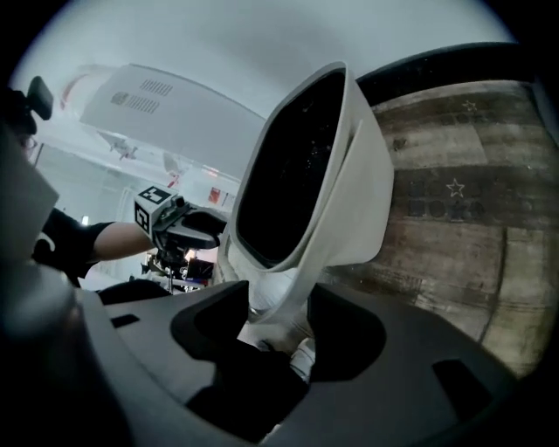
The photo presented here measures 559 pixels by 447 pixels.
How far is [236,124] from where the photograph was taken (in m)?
0.410

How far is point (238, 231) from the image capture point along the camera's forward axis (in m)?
0.221

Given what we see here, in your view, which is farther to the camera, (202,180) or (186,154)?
(202,180)

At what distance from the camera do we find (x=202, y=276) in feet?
4.174

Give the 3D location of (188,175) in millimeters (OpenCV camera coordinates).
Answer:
(-387, -193, 485)

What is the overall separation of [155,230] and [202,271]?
4.391 feet

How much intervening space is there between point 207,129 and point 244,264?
0.630 metres

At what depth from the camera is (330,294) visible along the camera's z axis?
0.209ft

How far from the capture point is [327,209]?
79 mm

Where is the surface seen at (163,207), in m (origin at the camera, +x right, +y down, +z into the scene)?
(-0.218, -0.026, 0.204)

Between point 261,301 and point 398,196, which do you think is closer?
point 398,196

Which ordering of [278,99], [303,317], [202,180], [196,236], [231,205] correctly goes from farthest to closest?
[231,205], [202,180], [278,99], [303,317], [196,236]

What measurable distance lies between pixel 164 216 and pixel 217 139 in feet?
1.062

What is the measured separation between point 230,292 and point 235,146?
0.487m

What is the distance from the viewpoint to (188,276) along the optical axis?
118.4cm

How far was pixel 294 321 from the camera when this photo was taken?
12.56 inches

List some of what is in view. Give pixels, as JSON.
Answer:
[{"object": "container", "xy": [324, 175]}]

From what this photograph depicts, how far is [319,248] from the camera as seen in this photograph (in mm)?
80
